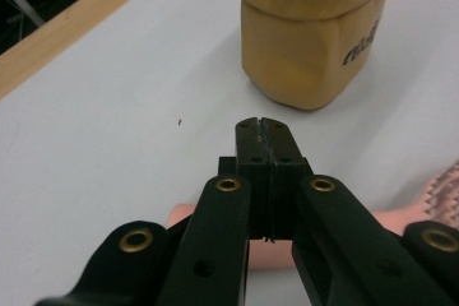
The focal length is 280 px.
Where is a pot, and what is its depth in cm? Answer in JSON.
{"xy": [309, 51], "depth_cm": 13.2}
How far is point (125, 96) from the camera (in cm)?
20.4
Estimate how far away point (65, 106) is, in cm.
21.0
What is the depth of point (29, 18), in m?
1.215
